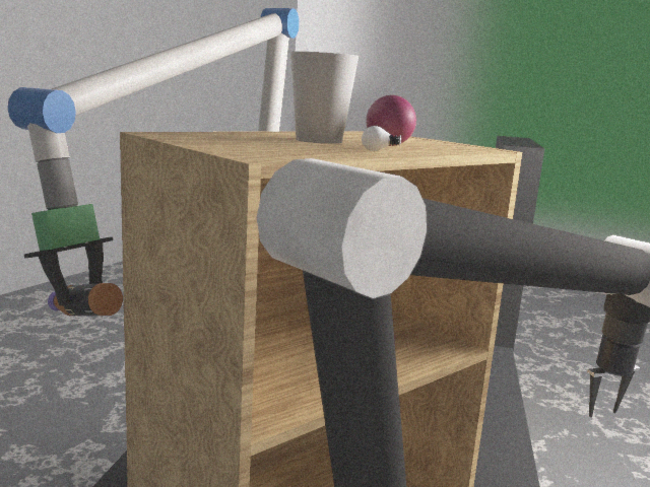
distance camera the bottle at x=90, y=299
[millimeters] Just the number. 832
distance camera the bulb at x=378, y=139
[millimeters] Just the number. 723
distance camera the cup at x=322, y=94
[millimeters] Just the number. 773
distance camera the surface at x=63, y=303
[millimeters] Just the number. 854
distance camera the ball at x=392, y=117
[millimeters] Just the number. 780
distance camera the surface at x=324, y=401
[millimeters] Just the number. 552
